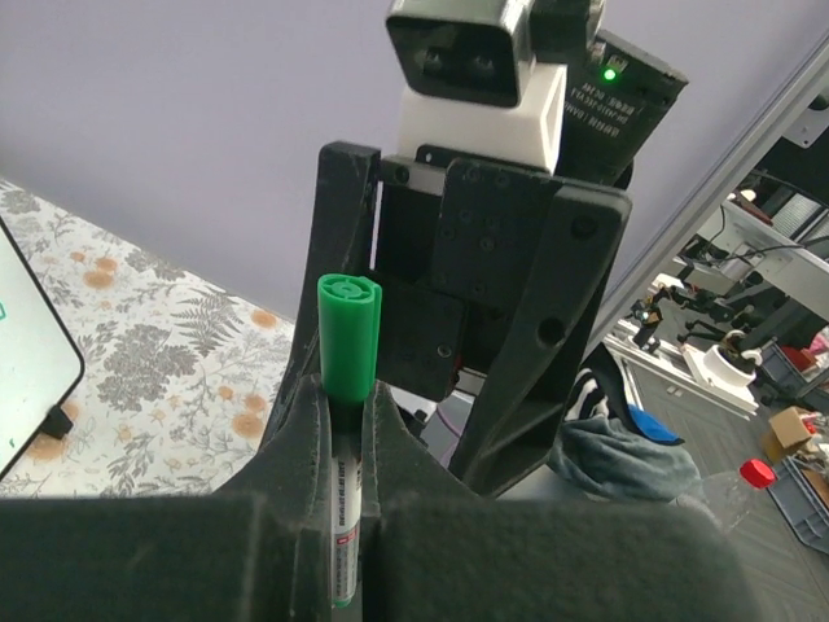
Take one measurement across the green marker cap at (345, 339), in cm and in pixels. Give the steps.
Actual size ≈ 1.2 cm
Edges: (320, 339), (377, 339)
Apparent size = 377 − 320 = 57 px
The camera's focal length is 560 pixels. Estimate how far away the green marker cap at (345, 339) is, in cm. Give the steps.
Distance = focal length × actual size ÷ apparent size = 560 × 1.2 ÷ 57 = 11.8 cm
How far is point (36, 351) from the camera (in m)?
0.538
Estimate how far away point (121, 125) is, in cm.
83.8
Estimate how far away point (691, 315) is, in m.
1.378
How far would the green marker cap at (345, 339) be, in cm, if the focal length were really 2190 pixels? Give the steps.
Distance = focal length × actual size ÷ apparent size = 2190 × 1.2 ÷ 57 = 46.1 cm
